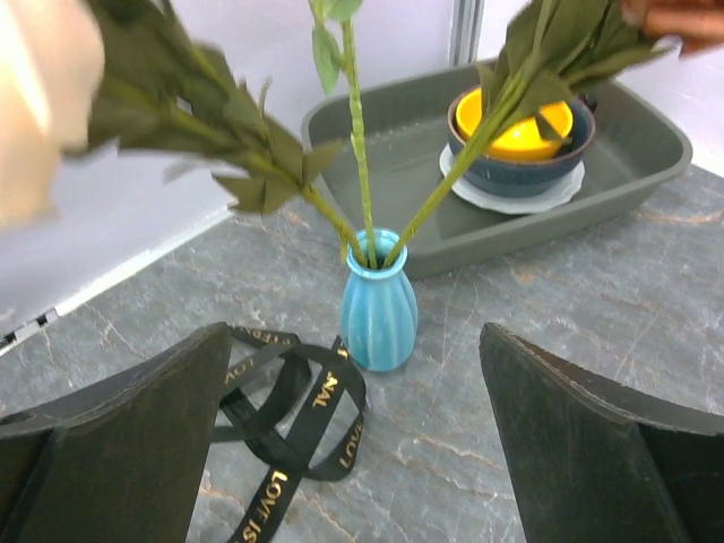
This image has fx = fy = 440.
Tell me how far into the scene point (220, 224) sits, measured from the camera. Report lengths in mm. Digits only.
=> 480
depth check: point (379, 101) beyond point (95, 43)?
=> Yes
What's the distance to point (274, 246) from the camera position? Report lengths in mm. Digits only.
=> 455
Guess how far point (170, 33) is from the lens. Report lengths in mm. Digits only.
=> 155
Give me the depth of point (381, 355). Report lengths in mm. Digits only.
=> 324
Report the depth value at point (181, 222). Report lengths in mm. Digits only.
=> 510
